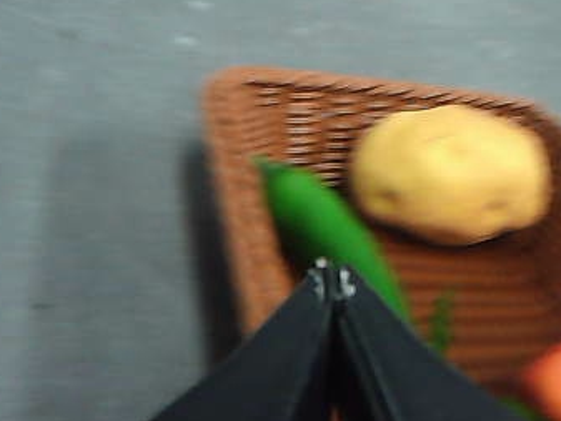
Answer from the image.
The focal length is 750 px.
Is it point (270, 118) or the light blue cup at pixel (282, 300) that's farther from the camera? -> not found
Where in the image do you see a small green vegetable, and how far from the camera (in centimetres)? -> (330, 230), 31 cm
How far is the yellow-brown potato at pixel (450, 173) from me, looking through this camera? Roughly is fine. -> 33 cm
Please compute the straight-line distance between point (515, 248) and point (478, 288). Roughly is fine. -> 4 cm
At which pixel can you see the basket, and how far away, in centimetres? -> (290, 112), 37 cm
